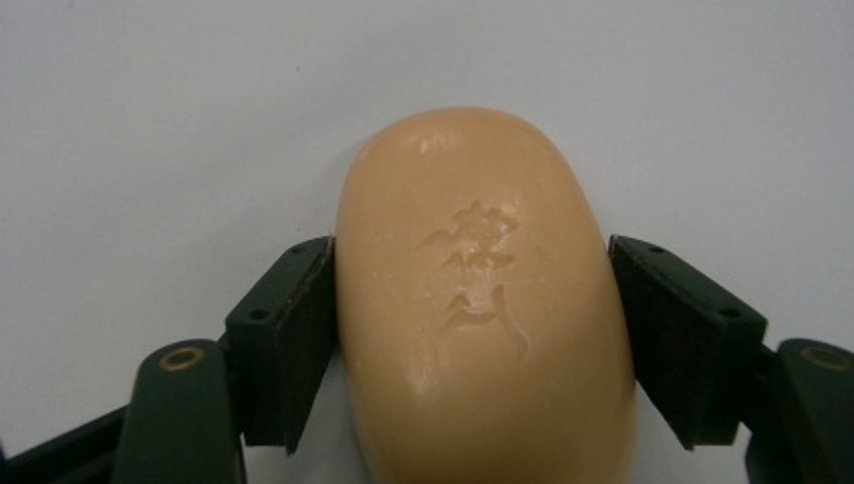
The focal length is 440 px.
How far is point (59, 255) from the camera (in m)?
0.11
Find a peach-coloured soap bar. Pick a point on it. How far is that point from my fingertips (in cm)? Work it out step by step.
Where the fingertips would meet: pixel (464, 271), depth ~ 11.4 cm
Peach-coloured soap bar: pixel (484, 339), depth ~ 7.0 cm
Forward = object depth - fingertip depth = 7.0 - 11.4 = -4.4 cm
Right of the fingertips ~ 0.0 cm
Down from the fingertips ~ 0.8 cm
Distance = sqrt(forward**2 + right**2 + down**2) = sqrt((-4.4)**2 + 0.0**2 + 0.8**2) = 4.5 cm
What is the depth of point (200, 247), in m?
0.11
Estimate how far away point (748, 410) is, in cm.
6.5
